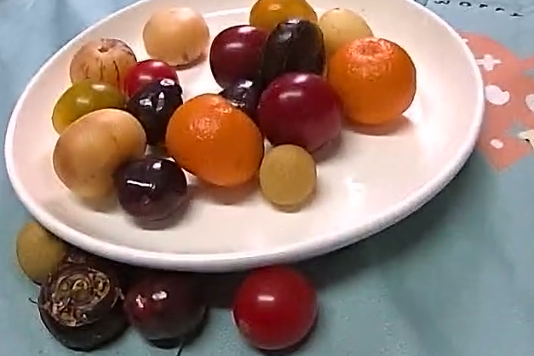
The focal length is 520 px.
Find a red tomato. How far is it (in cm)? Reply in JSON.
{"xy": [273, 302], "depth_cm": 18.6}
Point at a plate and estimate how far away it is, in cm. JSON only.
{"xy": [378, 175], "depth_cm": 24.3}
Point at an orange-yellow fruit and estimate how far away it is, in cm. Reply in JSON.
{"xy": [373, 76], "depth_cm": 24.1}
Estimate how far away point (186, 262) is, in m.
0.187
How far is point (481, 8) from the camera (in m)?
0.353
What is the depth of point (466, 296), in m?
0.203
